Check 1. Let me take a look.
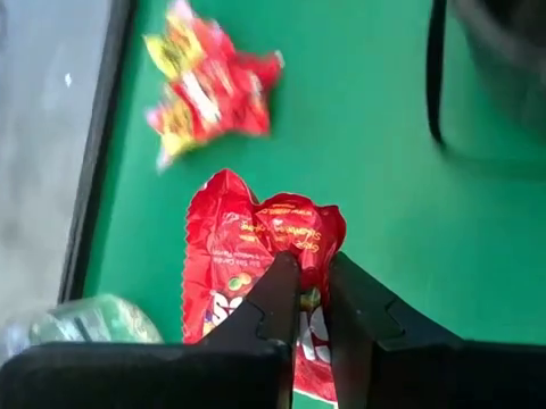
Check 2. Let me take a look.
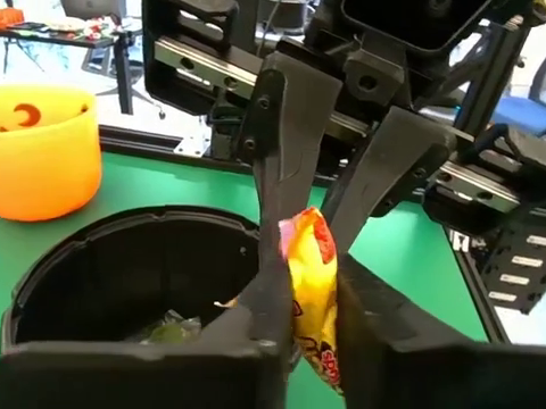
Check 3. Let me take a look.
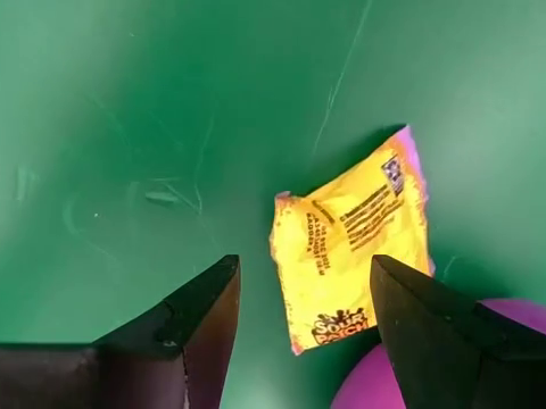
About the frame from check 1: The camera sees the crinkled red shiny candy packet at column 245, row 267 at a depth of 10.8 cm.
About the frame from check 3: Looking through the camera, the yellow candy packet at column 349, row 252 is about 12.8 cm away.
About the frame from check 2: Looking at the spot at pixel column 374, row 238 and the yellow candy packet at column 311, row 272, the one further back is the spot at pixel column 374, row 238.
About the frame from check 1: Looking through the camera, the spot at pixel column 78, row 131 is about 176.0 cm away.
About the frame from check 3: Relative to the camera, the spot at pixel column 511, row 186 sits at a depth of 15.9 cm.
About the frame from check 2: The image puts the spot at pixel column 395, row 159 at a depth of 13.9 cm.
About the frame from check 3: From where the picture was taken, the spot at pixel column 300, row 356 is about 17.3 cm away.
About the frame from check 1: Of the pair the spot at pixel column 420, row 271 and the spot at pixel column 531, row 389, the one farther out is the spot at pixel column 420, row 271.
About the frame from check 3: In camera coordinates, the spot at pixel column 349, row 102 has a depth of 12.2 cm.
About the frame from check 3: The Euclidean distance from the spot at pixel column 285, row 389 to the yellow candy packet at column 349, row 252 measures 9.5 cm.
